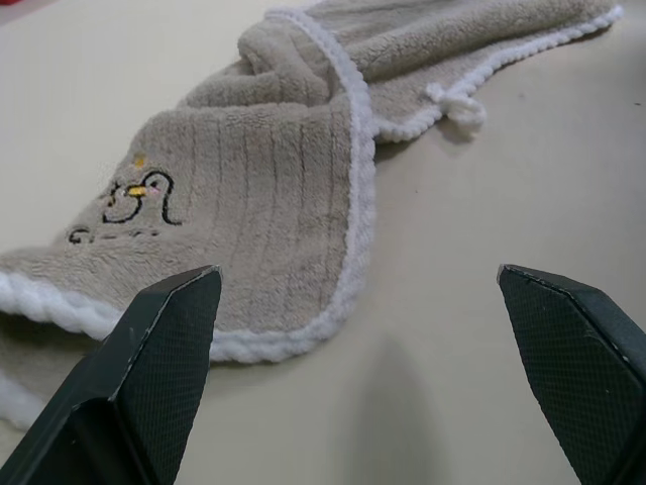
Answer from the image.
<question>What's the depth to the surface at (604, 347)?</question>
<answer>6.3 centimeters</answer>
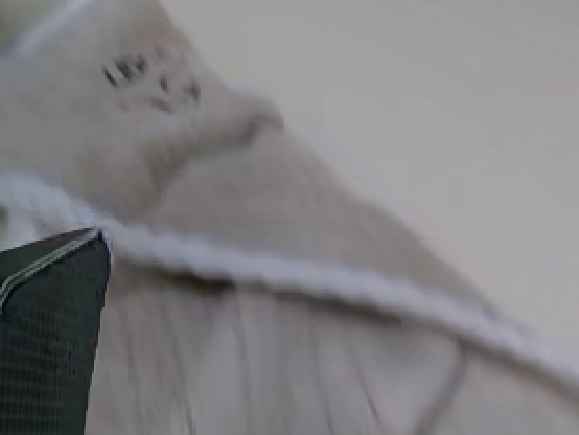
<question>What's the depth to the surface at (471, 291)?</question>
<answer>27.2 centimeters</answer>
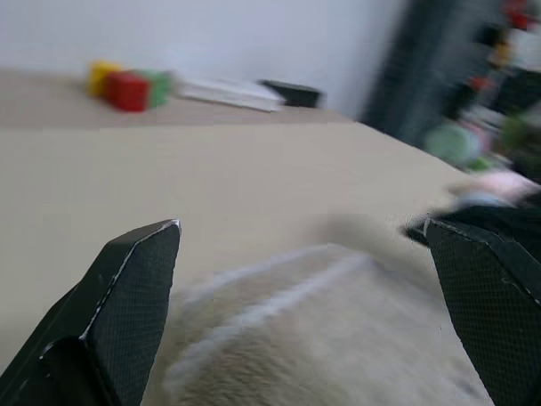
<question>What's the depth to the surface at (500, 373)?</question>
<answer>6.9 centimeters</answer>
